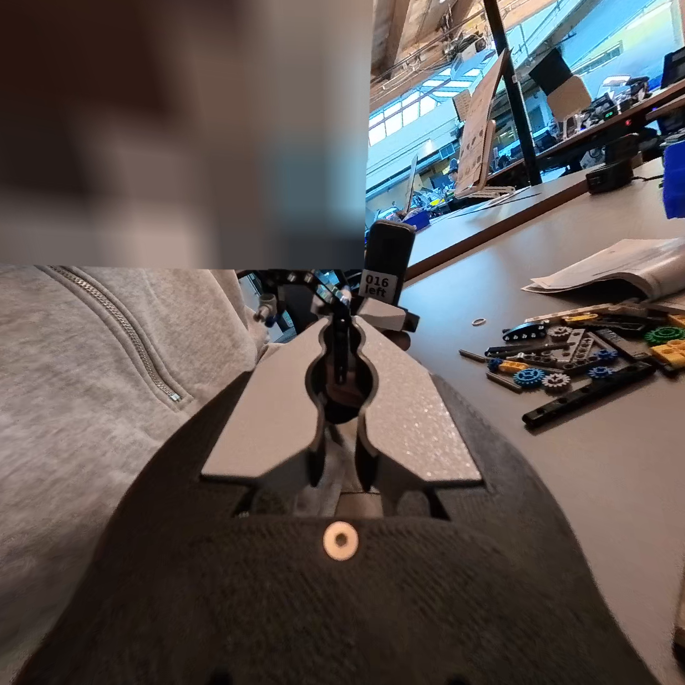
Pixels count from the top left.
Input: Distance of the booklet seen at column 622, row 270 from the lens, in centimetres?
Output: approximately 24.7 centimetres
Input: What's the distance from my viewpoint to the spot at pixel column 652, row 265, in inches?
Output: approximately 9.3 inches
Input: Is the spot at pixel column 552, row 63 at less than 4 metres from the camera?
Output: yes
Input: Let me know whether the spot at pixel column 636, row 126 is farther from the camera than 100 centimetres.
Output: yes
